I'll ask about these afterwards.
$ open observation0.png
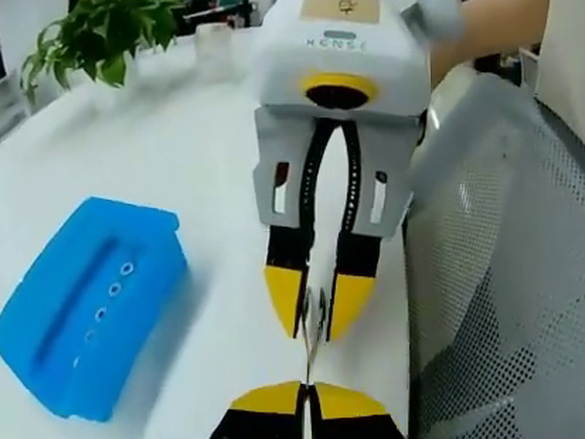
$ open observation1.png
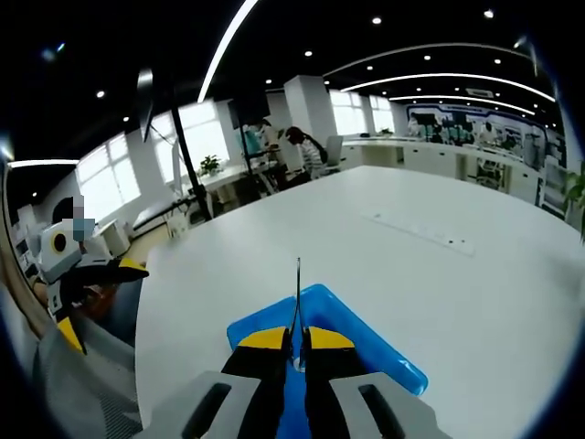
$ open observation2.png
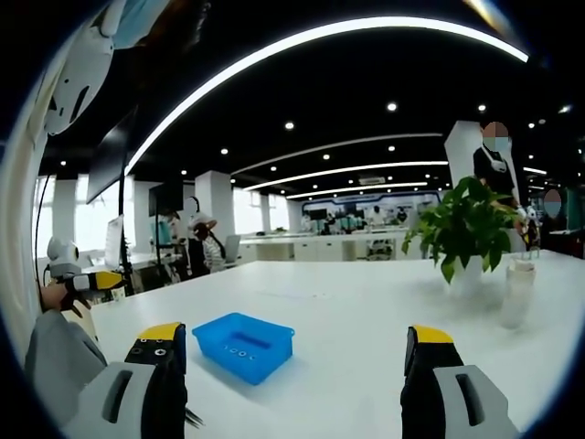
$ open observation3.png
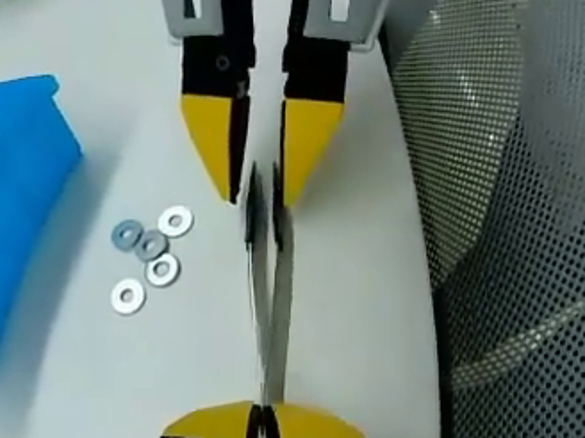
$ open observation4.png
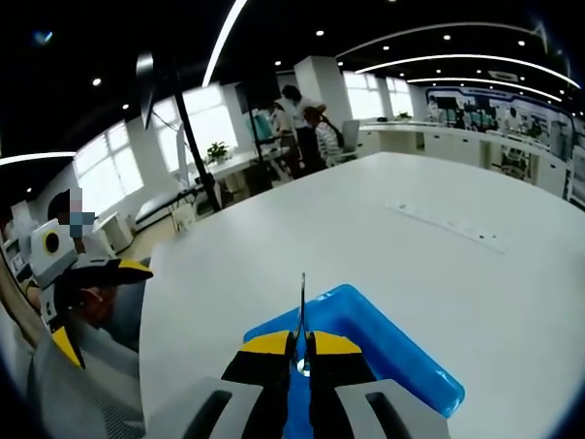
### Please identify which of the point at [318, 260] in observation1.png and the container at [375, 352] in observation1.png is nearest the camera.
the container at [375, 352] in observation1.png

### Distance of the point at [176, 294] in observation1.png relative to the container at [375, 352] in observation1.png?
0.367 m

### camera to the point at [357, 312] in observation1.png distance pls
0.231 m

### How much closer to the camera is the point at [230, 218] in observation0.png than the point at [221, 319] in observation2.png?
0.079 m

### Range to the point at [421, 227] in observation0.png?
0.284 m

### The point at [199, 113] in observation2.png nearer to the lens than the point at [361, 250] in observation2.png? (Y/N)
Y

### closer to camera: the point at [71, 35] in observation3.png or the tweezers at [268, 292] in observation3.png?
the tweezers at [268, 292] in observation3.png

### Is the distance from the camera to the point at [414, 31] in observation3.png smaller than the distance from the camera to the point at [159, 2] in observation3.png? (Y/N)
Y

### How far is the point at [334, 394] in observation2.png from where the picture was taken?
0.199 m

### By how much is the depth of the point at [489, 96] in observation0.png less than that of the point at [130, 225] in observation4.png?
3.060 m

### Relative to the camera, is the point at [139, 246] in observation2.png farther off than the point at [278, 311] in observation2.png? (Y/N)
Y

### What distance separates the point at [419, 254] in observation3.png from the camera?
0.157 m

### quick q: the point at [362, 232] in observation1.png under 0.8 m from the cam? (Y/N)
Y

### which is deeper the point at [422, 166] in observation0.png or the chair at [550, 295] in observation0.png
the point at [422, 166] in observation0.png

